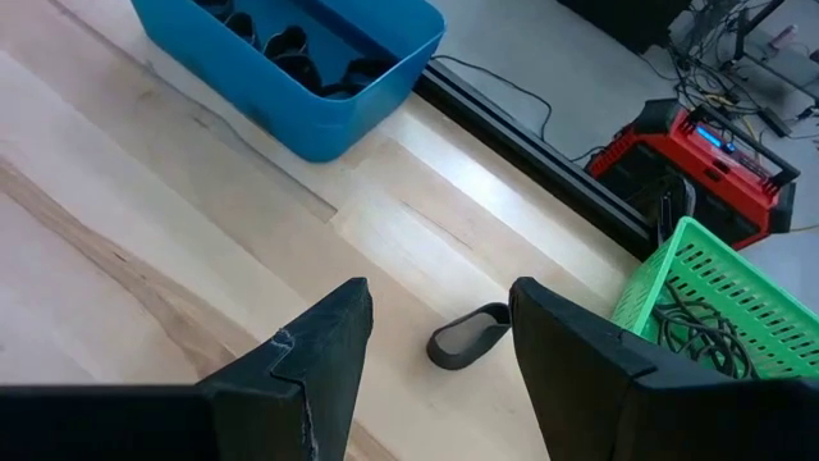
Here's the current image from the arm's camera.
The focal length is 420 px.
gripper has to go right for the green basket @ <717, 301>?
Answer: Yes
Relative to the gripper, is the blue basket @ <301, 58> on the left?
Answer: Yes
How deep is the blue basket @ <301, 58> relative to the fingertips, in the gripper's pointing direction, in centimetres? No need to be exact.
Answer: That'd be 20 centimetres.
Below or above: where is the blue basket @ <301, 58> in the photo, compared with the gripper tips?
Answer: The blue basket @ <301, 58> appears above the gripper tips in the photo.
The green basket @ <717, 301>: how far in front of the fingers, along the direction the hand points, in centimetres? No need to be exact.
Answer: Around 15 centimetres to go.
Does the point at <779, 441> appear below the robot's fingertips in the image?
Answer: Yes.
